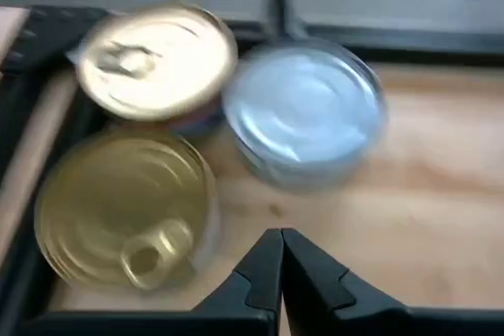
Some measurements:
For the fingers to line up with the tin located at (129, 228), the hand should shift 68 millimeters to the left.
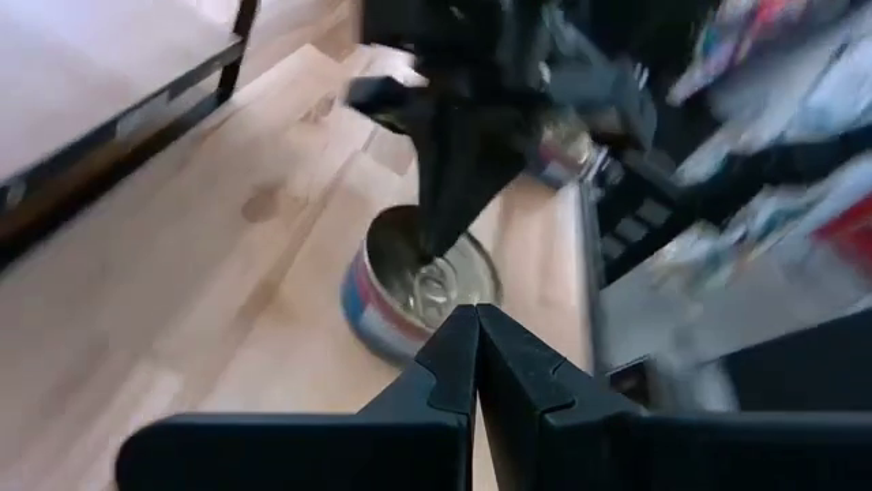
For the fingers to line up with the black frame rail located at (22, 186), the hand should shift 160 millimeters to the left.
